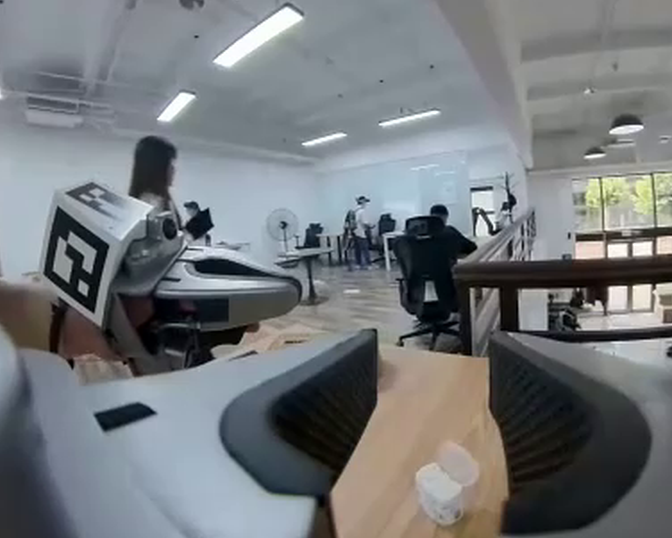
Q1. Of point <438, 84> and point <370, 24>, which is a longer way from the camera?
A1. point <438, 84>

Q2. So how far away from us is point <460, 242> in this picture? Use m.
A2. approximately 1.94 meters

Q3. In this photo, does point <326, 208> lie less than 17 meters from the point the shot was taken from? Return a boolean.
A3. true

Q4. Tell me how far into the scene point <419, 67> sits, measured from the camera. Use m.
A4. approximately 3.80 meters

